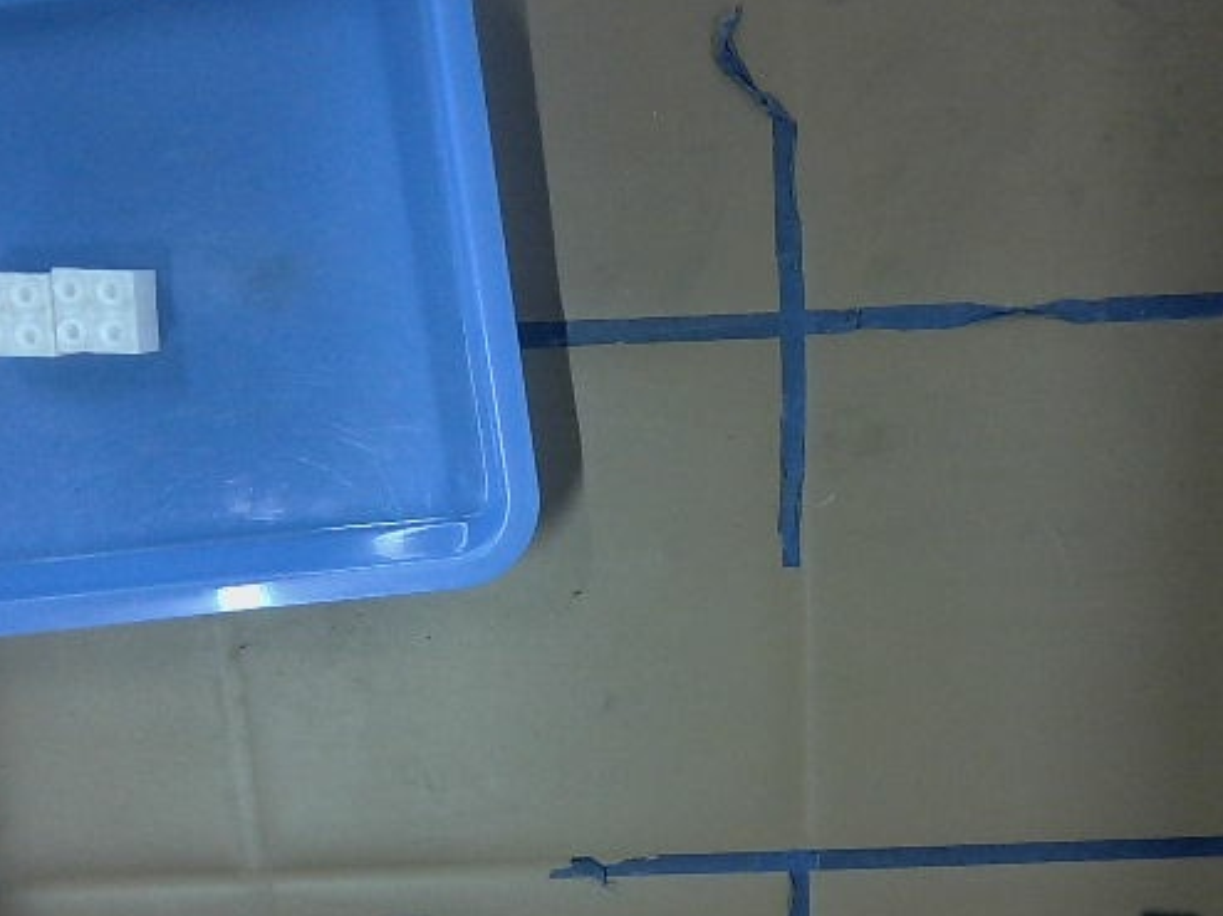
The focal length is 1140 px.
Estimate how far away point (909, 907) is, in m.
0.52
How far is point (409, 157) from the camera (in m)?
0.45
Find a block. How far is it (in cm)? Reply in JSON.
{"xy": [107, 315], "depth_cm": 44.4}
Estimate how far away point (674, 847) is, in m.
0.52
